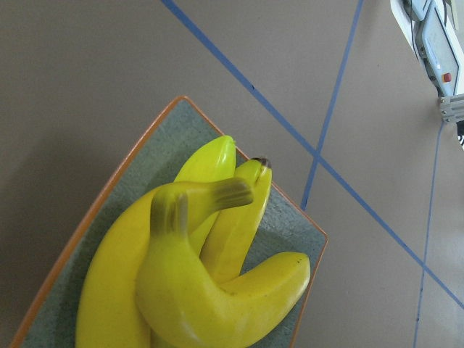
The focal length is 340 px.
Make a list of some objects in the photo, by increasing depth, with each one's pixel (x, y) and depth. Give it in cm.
yellow banana: [109, 315]; 15.7 cm
yellow banana: [228, 243]; 22.7 cm
gray tray: [181, 128]; 23.2 cm

